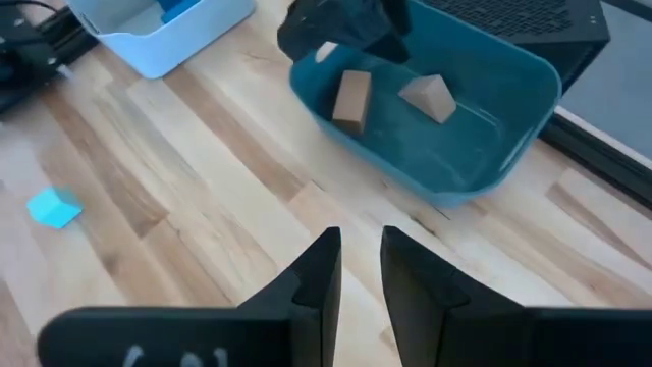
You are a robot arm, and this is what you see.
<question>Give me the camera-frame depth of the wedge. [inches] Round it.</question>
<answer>13 in</answer>
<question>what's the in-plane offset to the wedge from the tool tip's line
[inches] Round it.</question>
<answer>right: 4 in / up: 1 in</answer>
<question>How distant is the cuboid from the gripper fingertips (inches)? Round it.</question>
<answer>10 in</answer>
